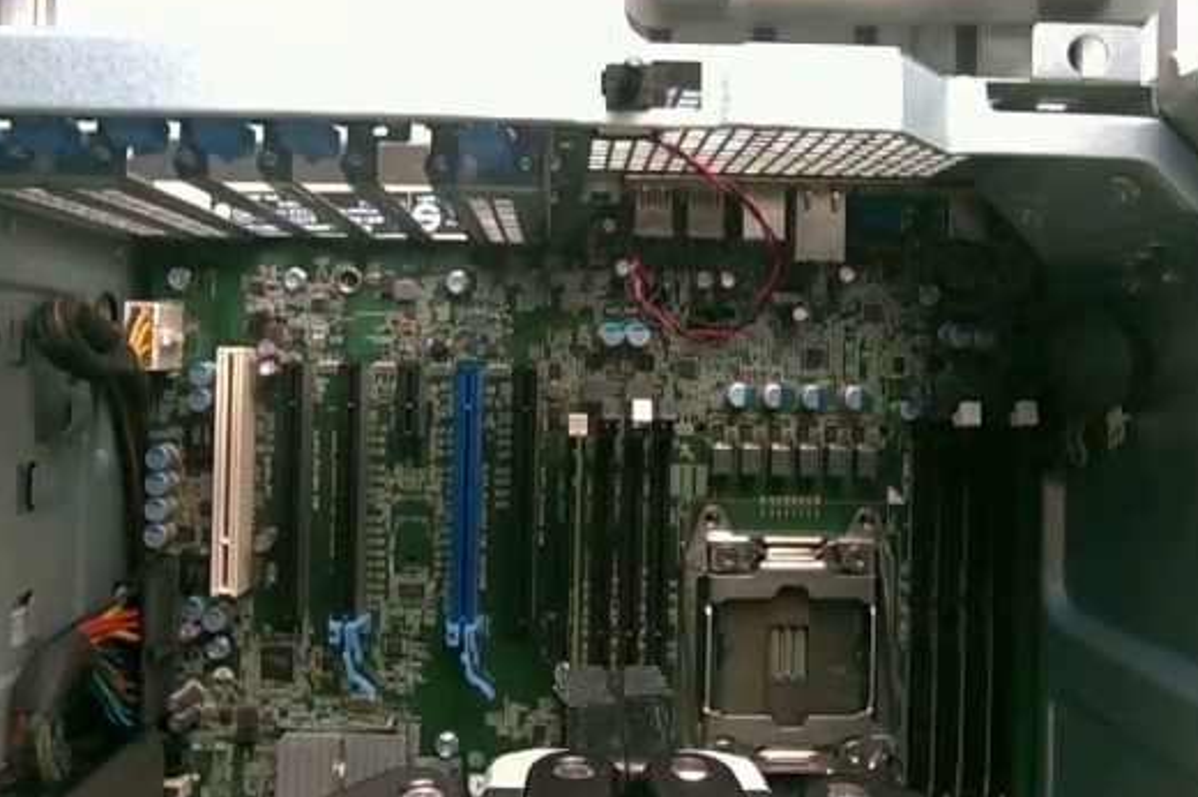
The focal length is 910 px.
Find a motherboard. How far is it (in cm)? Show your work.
Location: (459, 494)
Edge pixels: (151, 550), (923, 489)
Span in the image = sqrt((923 - 151)^2 + (550 - 489)^2) = 774 px
Actual span ≈ 28.0 cm
Distance from the camera = focal length * actual span / span in the image = 910 * 28.0 / 774 = 32.9 cm
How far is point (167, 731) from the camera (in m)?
0.32
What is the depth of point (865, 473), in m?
0.33
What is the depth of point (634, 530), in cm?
32.7
